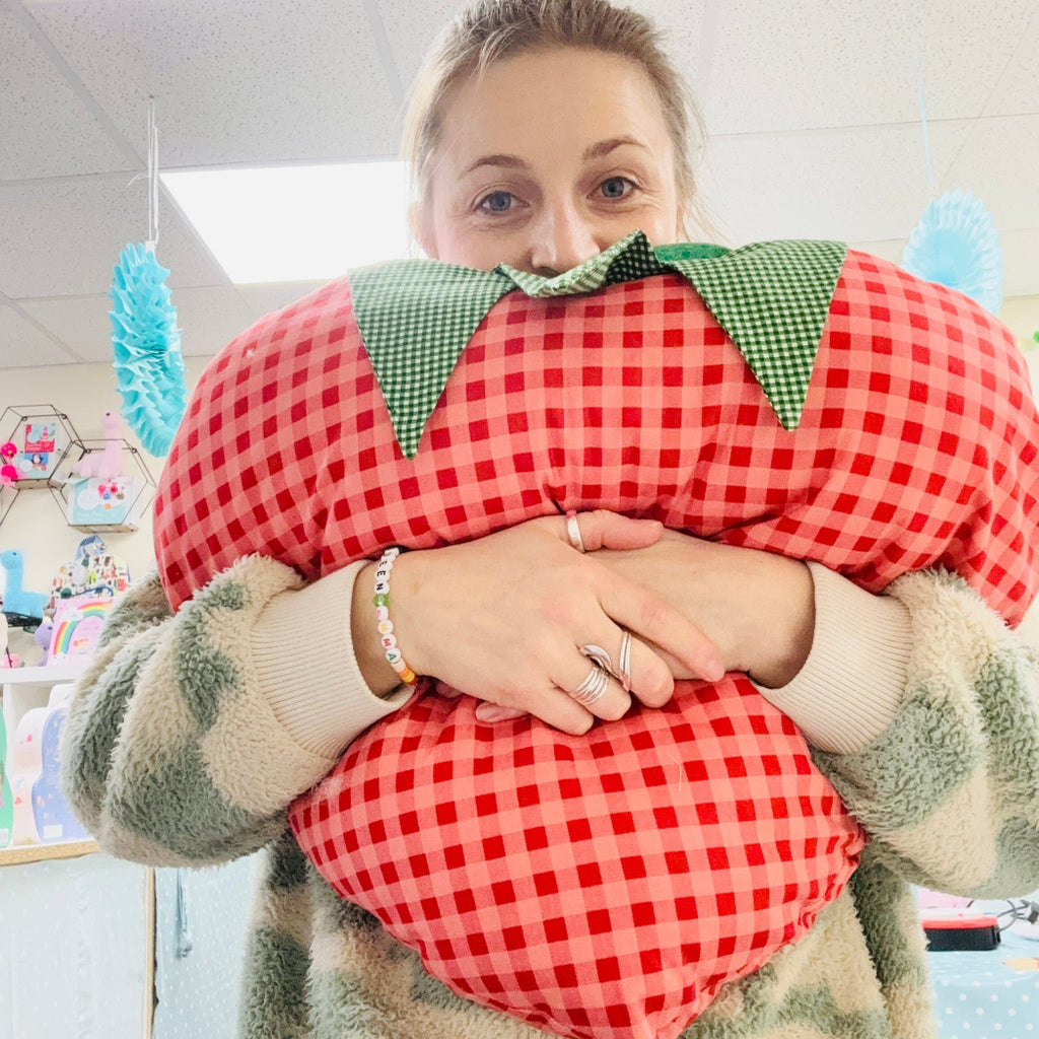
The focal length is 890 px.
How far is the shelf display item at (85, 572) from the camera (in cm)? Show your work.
Edge pixels: (53, 580), (130, 580)
Real span: about 27.2 cm
Span in the image = 130 - 53 = 77 px
Distance = focal length * real span / span in the image = 890 * 27.2 / 77 = 314.4 cm
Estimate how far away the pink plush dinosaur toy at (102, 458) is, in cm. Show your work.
Edge pixels: (107, 411), (107, 480)
Real span: about 24.9 cm
Span in the image = 480 - 411 = 69 px
Distance = focal length * real span / span in the image = 890 * 24.9 / 69 = 321.2 cm
